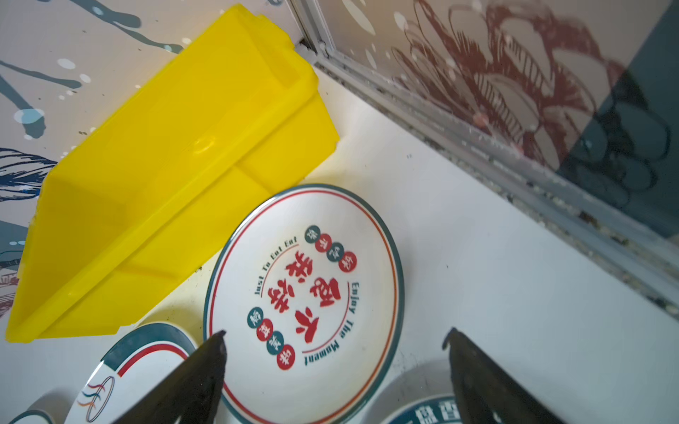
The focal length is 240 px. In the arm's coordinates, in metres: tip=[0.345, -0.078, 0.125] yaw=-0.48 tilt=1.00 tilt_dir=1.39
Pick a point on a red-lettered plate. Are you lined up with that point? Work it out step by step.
Red-lettered plate: pixel (305, 293)
Where the gripper would land if lowered straight down: (391, 340)
Gap right in the picture ≈ -0.085 m
Gap up in the picture ≈ 0.038 m
Picture right, in the arm's axes = (cos(yaw), sin(yaw)) = (cos(-0.48), sin(-0.48)) = (0.887, -0.462)
Picture up, in the arm's axes = (-sin(yaw), cos(yaw)) = (0.462, 0.887)
Move = gap right * picture right + gap up * picture up = -0.085 * (0.887, -0.462) + 0.038 * (0.462, 0.887) = (-0.058, 0.073) m
Target = tip + move = (0.345, -0.078) + (-0.058, 0.073) = (0.287, -0.005) m
Length of the move = sqrt((-0.058)^2 + 0.073^2) = 0.093 m
Lined up (within 0.02 m)? 0.093 >= 0.02, so no
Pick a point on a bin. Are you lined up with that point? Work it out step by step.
Bin: pixel (165, 165)
Where the gripper would land if lowered straight down: (391, 340)
Gap right in the picture ≈ -0.358 m
Gap up in the picture ≈ 0.246 m
Picture right, in the arm's axes = (cos(yaw), sin(yaw)) = (cos(-0.48), sin(-0.48)) = (0.887, -0.462)
Picture up, in the arm's axes = (-sin(yaw), cos(yaw)) = (0.462, 0.887)
Move = gap right * picture right + gap up * picture up = -0.358 * (0.887, -0.462) + 0.246 * (0.462, 0.887) = (-0.204, 0.384) m
Target = tip + move = (0.345, -0.078) + (-0.204, 0.384) = (0.141, 0.306) m
Length of the move = sqrt((-0.204)^2 + 0.384^2) = 0.435 m
Lined up (within 0.02 m)? 0.435 >= 0.02, so no
